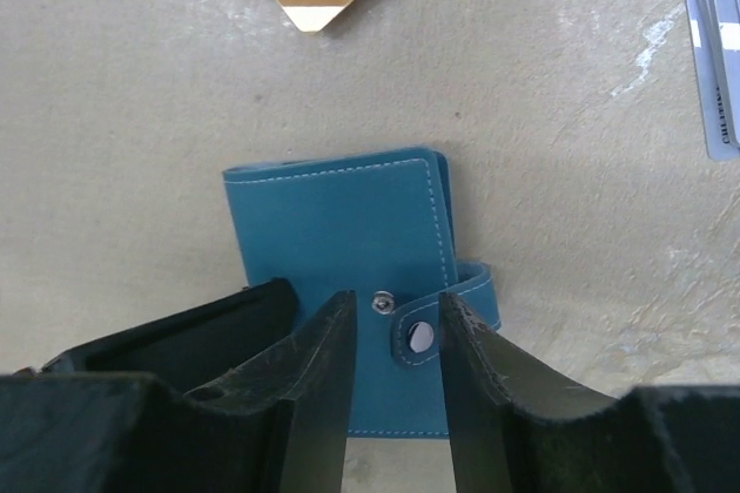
How far are you from the white snap stud at column 381, row 302? Measure from the fingertips. Reply in plain English.
Around 2.6 centimetres to the white snap stud at column 381, row 302.
